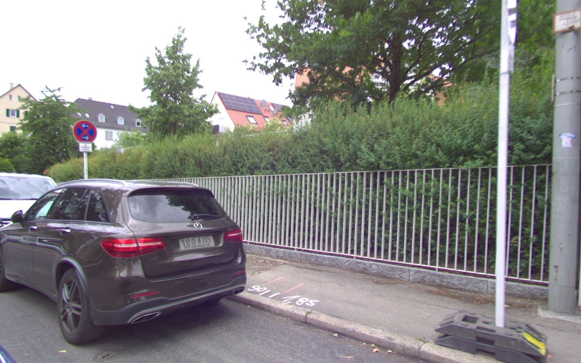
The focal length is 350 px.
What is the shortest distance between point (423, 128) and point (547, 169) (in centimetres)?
164

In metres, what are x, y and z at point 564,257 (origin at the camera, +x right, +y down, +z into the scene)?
(3.41, 0.92, 4.48)

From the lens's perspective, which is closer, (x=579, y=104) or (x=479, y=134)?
(x=579, y=104)

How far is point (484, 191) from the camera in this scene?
489cm

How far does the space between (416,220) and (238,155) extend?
419 cm

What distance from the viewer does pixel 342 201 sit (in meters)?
6.34

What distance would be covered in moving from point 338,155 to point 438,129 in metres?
1.68

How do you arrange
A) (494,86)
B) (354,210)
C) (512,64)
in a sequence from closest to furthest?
(512,64), (494,86), (354,210)

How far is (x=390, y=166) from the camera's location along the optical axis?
5537mm

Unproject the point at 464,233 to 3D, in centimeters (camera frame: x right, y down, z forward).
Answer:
(244, 72, 500)

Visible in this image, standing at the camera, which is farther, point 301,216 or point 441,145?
point 301,216

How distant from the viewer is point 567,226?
3.78m

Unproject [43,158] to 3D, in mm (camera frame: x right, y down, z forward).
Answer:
(-26751, -2451, 36457)

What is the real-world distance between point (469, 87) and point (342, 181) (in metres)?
2.40

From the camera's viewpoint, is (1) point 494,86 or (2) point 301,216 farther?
(2) point 301,216

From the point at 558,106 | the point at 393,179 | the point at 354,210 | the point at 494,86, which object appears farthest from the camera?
the point at 354,210

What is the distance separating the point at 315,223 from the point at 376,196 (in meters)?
1.45

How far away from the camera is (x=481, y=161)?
478 centimetres

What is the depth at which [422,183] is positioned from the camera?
5355 mm

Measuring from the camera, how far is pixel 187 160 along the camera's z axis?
9.21 meters

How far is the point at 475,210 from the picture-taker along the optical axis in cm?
491

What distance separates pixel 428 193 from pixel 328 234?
1862 millimetres

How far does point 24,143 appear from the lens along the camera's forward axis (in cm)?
3412
